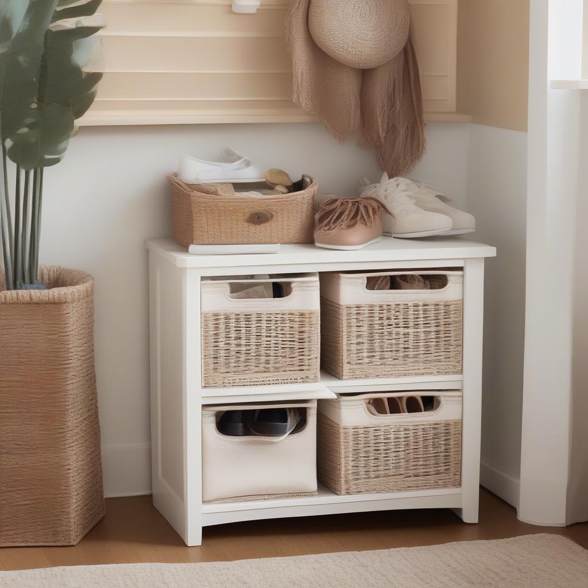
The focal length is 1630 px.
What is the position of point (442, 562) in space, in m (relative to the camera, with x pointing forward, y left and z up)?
(3.64, -0.33, -0.60)

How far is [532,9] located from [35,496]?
159 cm

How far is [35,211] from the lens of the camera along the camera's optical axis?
3837mm

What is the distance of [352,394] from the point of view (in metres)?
3.97

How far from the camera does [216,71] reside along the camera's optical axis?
428 cm

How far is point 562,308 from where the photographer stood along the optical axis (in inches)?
150

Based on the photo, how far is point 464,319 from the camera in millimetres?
3937

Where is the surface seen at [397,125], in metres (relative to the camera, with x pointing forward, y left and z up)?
(4.40, -0.28, 0.45)

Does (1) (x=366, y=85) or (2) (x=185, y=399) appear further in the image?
(1) (x=366, y=85)

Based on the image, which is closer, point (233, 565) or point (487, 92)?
point (233, 565)

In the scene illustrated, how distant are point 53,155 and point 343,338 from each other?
0.81 metres

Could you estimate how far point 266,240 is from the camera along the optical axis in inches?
152

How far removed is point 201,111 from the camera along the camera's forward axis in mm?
4293

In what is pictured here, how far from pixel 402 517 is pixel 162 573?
0.83 metres

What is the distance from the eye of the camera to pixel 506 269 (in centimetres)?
429

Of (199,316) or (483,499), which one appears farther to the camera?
(483,499)

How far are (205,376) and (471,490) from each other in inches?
30.3

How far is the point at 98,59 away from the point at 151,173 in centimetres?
44

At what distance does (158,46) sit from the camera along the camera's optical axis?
4.20 meters

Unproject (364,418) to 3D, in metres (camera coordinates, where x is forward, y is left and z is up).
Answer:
(3.87, -0.17, -0.30)

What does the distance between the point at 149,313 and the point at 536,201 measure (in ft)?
3.83
